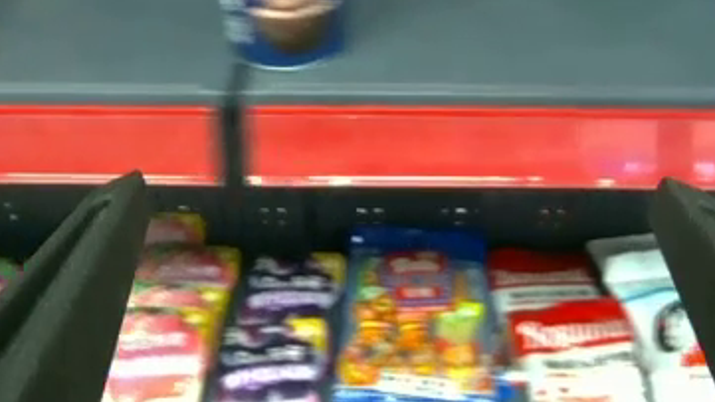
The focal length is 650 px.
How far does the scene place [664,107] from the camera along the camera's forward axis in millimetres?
320

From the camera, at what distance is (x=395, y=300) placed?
2.292 ft

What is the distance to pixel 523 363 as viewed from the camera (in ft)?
2.149

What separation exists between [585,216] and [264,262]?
386 millimetres

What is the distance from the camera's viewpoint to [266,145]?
32.9 centimetres

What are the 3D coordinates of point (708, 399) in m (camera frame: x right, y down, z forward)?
(0.344, 0.195, 0.631)

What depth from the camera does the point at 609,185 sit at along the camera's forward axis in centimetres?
33.0

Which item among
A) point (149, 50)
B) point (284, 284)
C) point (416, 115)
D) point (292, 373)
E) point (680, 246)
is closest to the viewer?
point (680, 246)

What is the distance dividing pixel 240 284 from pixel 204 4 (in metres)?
0.407

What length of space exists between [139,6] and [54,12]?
0.051 m

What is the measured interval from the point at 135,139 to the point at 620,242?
60.9 centimetres

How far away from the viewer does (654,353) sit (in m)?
0.657

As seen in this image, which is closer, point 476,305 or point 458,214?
point 476,305

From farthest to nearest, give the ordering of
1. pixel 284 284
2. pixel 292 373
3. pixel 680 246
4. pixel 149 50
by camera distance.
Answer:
pixel 284 284
pixel 292 373
pixel 149 50
pixel 680 246

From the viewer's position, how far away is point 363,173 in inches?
12.99

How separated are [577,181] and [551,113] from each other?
37mm

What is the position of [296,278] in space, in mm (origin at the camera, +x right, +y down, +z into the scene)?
(-70, 89, 743)

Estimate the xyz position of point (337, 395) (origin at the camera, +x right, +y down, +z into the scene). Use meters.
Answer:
(-0.019, 0.191, 0.631)

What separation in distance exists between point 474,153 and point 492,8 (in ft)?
0.402

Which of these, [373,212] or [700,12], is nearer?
[700,12]

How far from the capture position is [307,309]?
28.07 inches

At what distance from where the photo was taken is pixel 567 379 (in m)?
0.640

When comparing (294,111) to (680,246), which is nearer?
(680,246)
